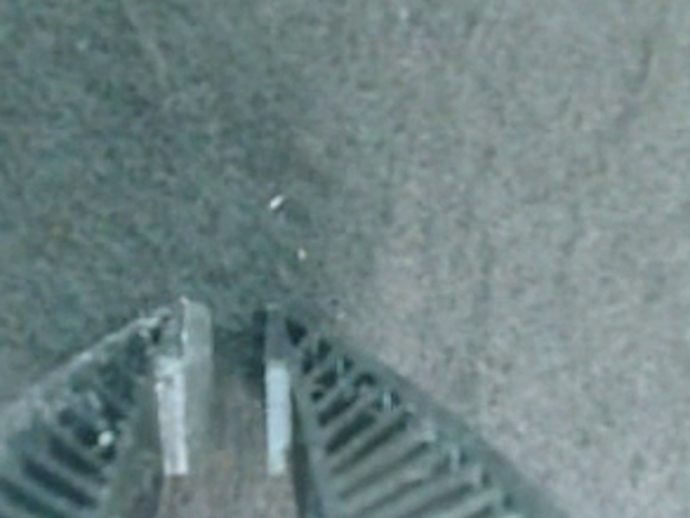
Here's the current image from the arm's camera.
How far into the scene is the point at [52, 356], counting from the camera?
(A) 0.203 m
(B) 0.310 m
(C) 0.133 m
(D) 0.473 m
C

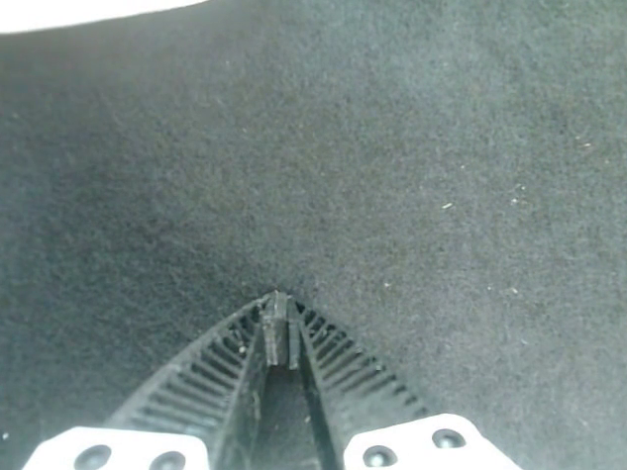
How far into the scene is the point at [77, 105], counting from the camera?
(A) 0.480 m
(B) 0.304 m
(C) 0.192 m
(D) 0.121 m
D

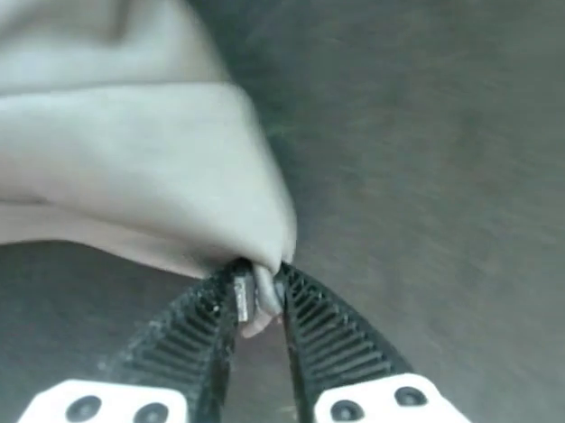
How far into the scene is the point at [222, 215], counting from the camera?
(A) 0.242 m
(B) 0.123 m
(C) 0.339 m
(D) 0.172 m
B

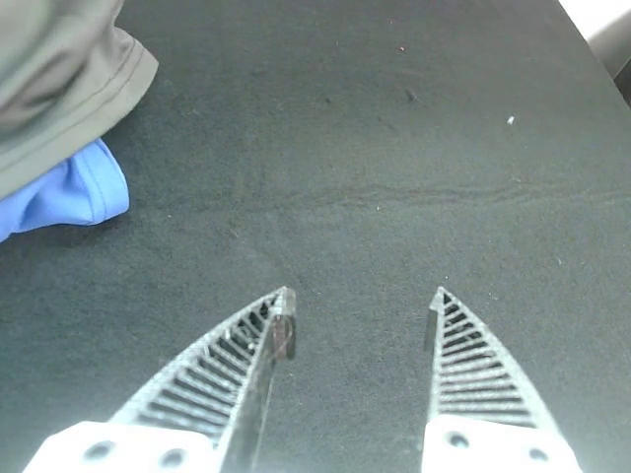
How far into the scene is the point at [186, 385], counting from the camera?
(A) 0.064 m
(B) 0.093 m
B

